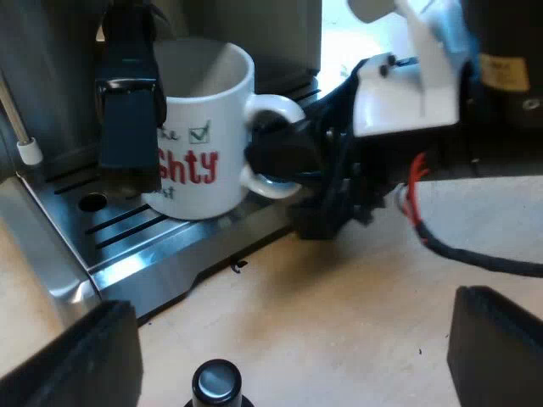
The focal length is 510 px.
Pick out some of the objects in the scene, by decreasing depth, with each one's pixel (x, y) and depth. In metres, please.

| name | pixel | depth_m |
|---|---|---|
| silver espresso machine | [86, 245] | 0.326 |
| black portafilter | [217, 382] | 0.255 |
| black portafilter | [131, 101] | 0.201 |

